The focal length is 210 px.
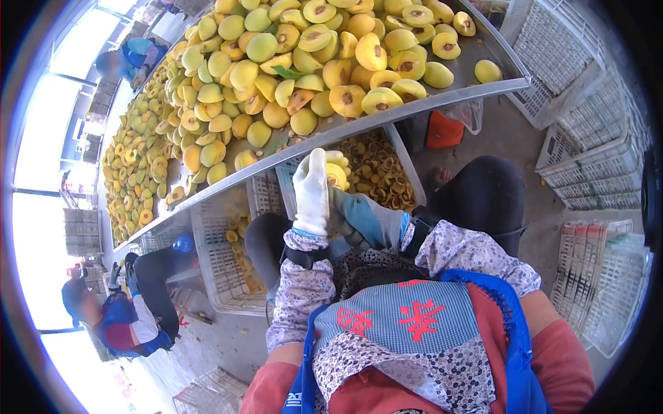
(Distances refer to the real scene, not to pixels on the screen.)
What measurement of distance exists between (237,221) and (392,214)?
734 millimetres

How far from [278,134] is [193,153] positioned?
0.240 meters

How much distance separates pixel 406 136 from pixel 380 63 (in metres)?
0.328

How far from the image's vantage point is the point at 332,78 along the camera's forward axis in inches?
13.89

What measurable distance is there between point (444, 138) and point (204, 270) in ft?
3.111

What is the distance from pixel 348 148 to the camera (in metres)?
0.692

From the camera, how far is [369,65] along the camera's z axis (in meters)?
0.313

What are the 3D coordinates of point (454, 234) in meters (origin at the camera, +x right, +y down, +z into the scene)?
(0.169, 0.051, 0.262)

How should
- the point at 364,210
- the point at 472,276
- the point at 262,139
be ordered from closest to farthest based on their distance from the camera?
the point at 472,276 → the point at 364,210 → the point at 262,139

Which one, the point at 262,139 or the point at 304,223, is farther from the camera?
the point at 262,139

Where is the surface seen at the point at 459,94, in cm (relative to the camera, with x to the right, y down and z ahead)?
(20.9, -17.5, 28.2)

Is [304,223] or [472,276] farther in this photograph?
[304,223]

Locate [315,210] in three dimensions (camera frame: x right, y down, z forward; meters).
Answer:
(-0.030, 0.018, 0.326)

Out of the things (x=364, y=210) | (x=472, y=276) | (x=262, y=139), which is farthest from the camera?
(x=262, y=139)

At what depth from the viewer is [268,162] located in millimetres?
372

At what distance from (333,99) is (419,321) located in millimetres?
366

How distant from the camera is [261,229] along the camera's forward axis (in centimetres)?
39.8

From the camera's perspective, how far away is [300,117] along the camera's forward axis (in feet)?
1.311

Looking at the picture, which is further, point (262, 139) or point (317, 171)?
point (262, 139)

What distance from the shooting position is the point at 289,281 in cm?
31.4

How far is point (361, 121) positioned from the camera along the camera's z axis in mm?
329

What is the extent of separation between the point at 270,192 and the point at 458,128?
25.63 inches

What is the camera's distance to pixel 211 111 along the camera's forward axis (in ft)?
1.332
